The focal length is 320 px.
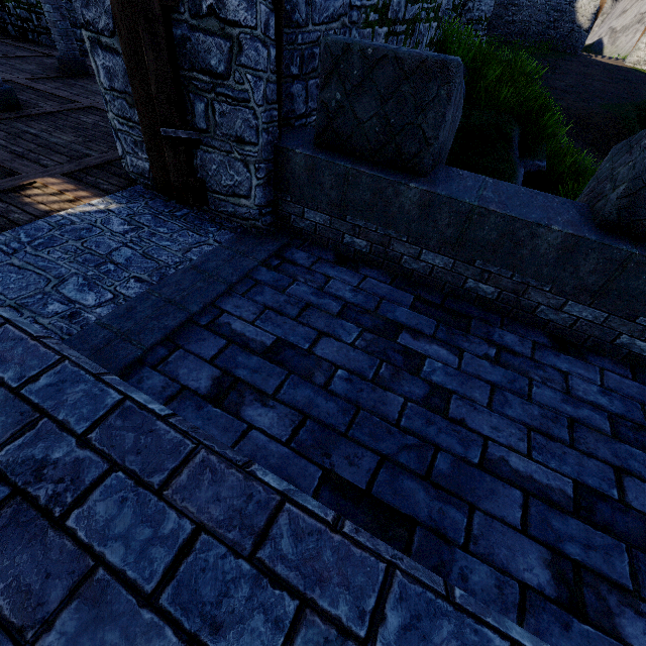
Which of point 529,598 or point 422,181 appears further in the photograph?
point 422,181

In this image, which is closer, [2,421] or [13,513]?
[13,513]

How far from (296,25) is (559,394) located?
4.62 meters

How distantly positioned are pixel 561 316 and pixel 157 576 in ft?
12.7

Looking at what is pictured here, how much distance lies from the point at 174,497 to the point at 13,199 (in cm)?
519

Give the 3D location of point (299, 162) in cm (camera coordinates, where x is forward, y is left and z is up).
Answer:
(366, 27, 182)

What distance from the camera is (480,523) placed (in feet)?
6.74

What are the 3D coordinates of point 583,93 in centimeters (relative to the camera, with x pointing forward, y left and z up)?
(1653, -1335, 1175)

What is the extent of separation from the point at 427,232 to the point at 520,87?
8694 mm

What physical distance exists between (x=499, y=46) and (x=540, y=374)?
2969cm

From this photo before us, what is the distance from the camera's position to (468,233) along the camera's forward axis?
3.26m

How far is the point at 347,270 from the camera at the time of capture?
12.7ft

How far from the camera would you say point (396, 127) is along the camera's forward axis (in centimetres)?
325

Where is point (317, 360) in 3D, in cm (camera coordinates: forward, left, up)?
(286, 5, -33)

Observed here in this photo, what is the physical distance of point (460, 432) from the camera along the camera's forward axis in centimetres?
250

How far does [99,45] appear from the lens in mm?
3617

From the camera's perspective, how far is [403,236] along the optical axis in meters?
3.61

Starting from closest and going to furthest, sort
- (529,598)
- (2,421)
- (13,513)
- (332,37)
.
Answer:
(13,513)
(2,421)
(529,598)
(332,37)

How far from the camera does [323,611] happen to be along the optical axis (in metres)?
0.90

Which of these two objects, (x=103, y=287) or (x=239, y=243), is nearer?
(x=103, y=287)

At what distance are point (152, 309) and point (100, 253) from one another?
1169 mm

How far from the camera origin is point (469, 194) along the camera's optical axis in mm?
3229

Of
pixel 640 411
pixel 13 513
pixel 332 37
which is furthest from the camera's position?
pixel 332 37
